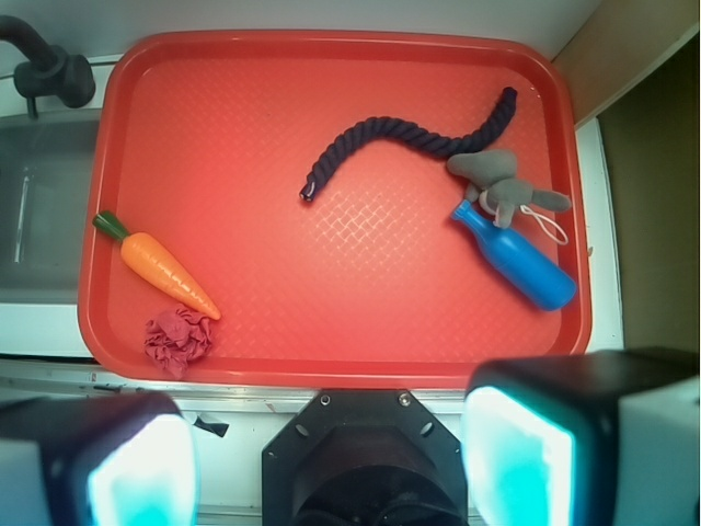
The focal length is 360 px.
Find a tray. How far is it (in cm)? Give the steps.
Pixel: (330, 363)
Opposite edges: (88, 206), (583, 213)
Apparent size = √((583 - 88)² + (213 - 206)²) = 495 px
True size ≈ 41.0 cm
Distance from the camera = focal length × true size / apparent size = 360 × 41.0 / 495 = 29.8 cm
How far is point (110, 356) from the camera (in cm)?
26.9
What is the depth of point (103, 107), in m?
0.299
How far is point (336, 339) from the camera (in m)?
0.288
